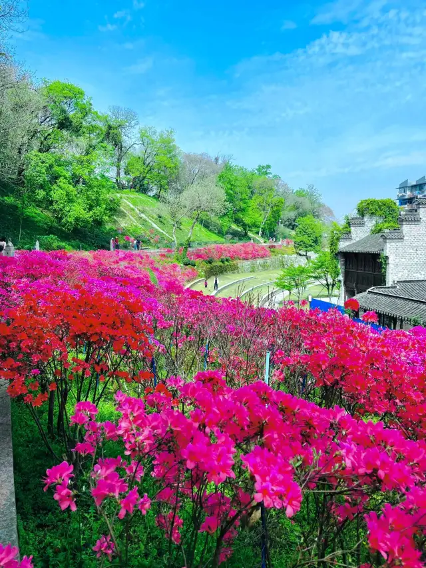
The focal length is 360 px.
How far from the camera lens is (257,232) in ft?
225

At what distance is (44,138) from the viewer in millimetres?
31422

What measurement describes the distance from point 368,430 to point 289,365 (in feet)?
14.6

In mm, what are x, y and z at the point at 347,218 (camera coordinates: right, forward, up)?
(11876, 32156, 5747)

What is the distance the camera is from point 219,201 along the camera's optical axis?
41.6m

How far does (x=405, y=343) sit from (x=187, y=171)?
220 feet

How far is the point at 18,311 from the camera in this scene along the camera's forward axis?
4.14m

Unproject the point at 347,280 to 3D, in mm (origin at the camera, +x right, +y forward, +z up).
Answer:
(10922, 29719, 271)

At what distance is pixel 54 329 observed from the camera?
174 inches

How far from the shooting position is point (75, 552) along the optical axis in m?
3.21

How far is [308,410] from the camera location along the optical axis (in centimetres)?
223

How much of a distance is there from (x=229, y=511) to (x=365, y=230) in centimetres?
3282

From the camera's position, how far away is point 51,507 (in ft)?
12.2

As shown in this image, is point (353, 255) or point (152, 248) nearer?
point (353, 255)

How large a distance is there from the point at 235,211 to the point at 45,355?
58049 millimetres

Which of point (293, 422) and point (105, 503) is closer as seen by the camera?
point (293, 422)

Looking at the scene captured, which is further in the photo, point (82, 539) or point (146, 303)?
point (146, 303)

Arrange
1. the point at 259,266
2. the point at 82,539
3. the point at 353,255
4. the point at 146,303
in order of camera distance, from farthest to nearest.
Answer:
the point at 259,266
the point at 353,255
the point at 146,303
the point at 82,539

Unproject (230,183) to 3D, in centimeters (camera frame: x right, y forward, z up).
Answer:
(289, 5972, 1645)

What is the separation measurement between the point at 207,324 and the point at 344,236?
2557cm

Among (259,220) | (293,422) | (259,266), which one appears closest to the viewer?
(293,422)

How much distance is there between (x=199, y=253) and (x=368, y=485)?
35.9 meters

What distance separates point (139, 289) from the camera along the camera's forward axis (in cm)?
991
